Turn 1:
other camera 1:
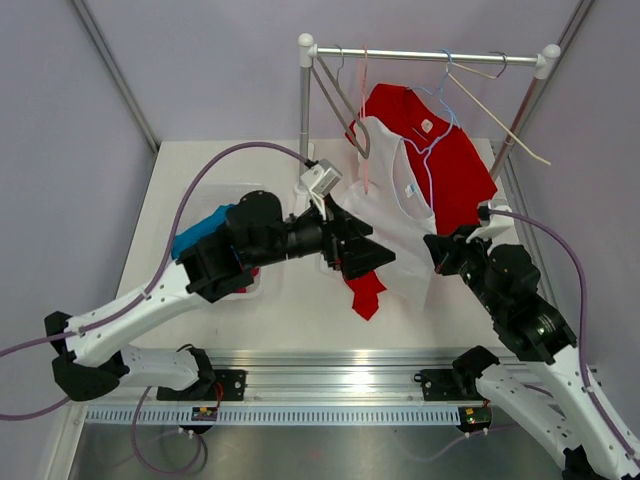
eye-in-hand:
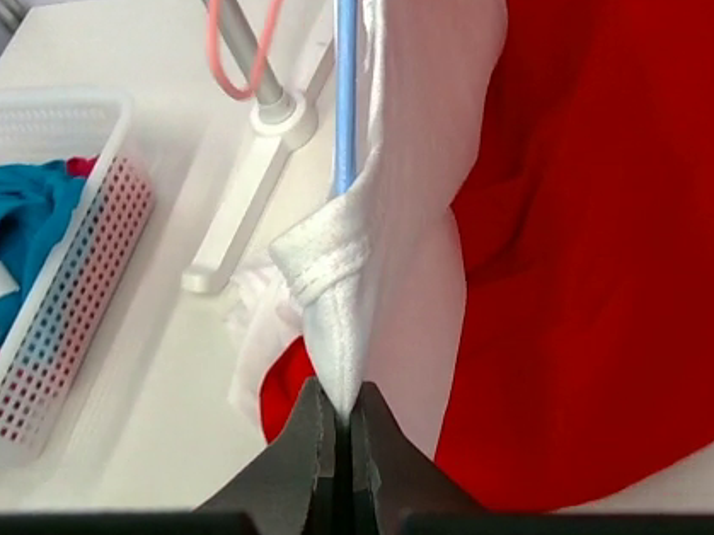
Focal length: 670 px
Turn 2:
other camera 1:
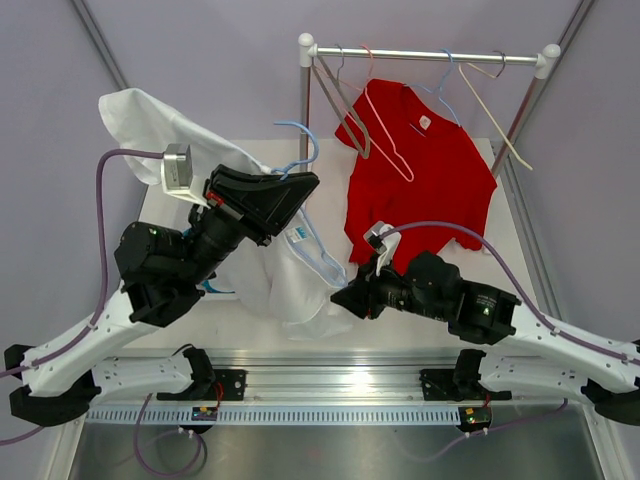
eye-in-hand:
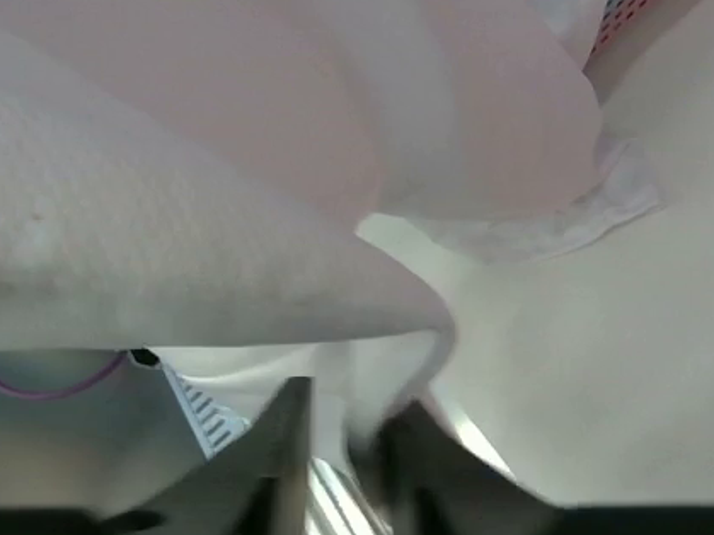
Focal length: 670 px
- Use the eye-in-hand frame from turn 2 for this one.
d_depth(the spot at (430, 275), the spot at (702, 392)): 0.105 m.
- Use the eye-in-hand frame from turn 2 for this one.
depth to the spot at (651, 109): 0.428 m.
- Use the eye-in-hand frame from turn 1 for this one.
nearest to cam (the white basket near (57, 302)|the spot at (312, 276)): The spot at (312, 276).
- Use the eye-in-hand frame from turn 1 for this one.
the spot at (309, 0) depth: 0.726 m.
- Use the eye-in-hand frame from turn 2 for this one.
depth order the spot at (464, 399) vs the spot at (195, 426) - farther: The spot at (195, 426).
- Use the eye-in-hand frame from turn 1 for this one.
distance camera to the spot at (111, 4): 0.861 m.
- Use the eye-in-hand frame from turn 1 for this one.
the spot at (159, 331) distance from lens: 0.562 m.
